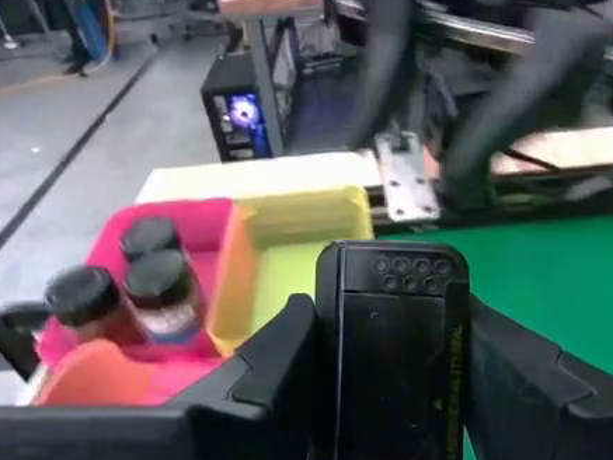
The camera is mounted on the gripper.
camera range to the surface at (62, 128): 3.0 m
camera range to the surface at (110, 20): 3.8 m
camera range to the surface at (48, 244): 2.0 m
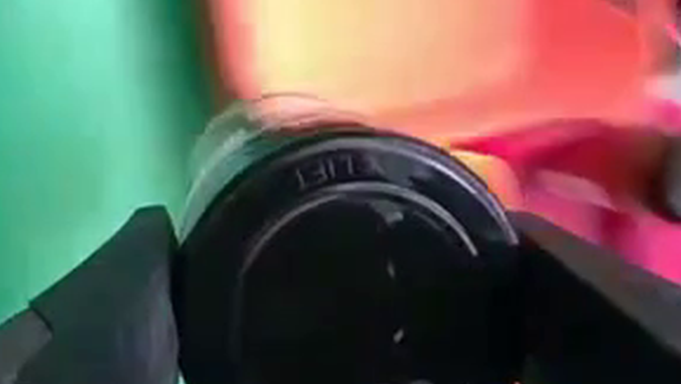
camera range to the black cap at (213, 321): 0.1 m
camera range to the dark round jar at (349, 319): 0.1 m
camera range to the surface at (100, 81): 0.3 m
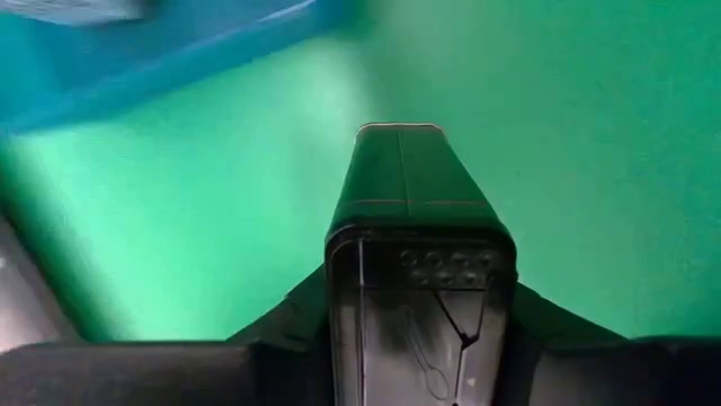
camera range to the surface at (174, 144): 0.2 m
camera range to the surface at (217, 246): 0.2 m
camera range to the surface at (593, 204): 0.2 m
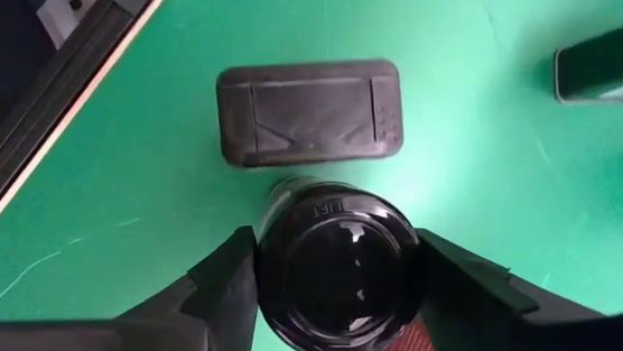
camera range to the dark round jar at (338, 266): 0.1 m
camera range to the dark tin at (308, 113): 0.1 m
camera range to the surface at (59, 228): 0.2 m
